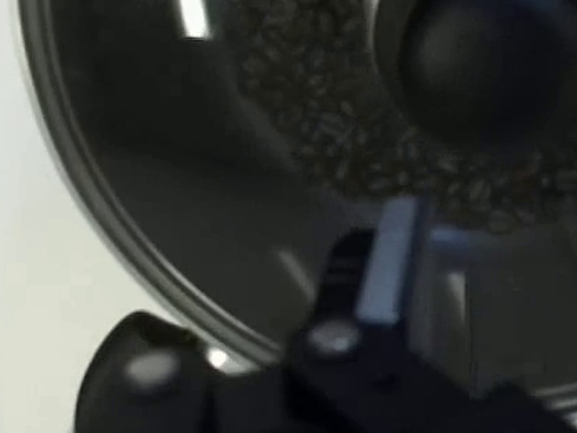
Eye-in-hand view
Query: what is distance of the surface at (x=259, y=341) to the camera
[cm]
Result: about 31.4 cm
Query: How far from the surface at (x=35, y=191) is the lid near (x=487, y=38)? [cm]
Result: about 25.1 cm
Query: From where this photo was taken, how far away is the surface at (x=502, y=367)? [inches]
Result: about 12.4 in
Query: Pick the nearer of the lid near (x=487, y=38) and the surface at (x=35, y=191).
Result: the lid near (x=487, y=38)
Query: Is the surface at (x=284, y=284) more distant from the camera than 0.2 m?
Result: yes
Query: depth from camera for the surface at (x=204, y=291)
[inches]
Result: about 12.2 in
